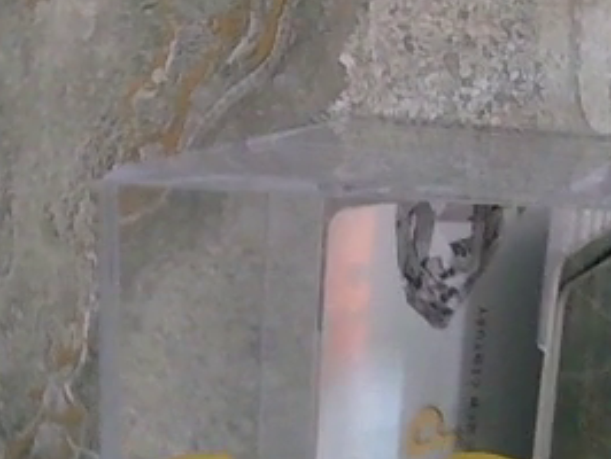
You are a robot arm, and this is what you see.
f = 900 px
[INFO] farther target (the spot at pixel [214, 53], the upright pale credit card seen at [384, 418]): The spot at pixel [214, 53].
